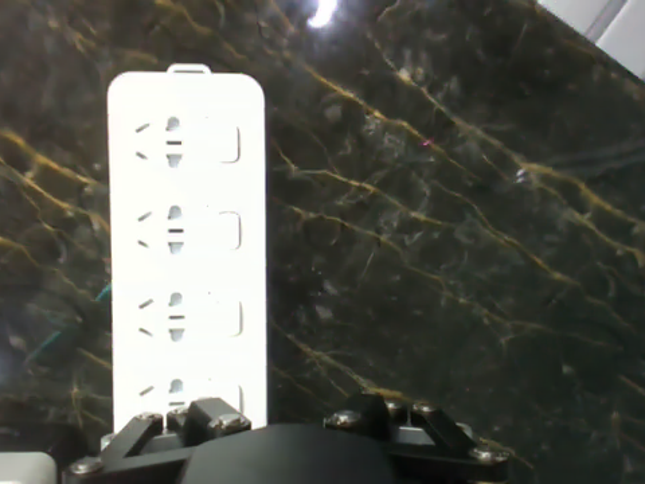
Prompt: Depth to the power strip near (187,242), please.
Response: About 28.7 cm from the camera.

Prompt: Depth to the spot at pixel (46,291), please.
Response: About 30.8 cm from the camera.

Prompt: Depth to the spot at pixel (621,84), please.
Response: About 34.0 cm from the camera.

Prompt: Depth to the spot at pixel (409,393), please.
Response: About 33.5 cm from the camera.

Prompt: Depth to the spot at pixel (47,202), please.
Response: About 30.6 cm from the camera.

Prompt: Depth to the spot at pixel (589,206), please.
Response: About 34.2 cm from the camera.

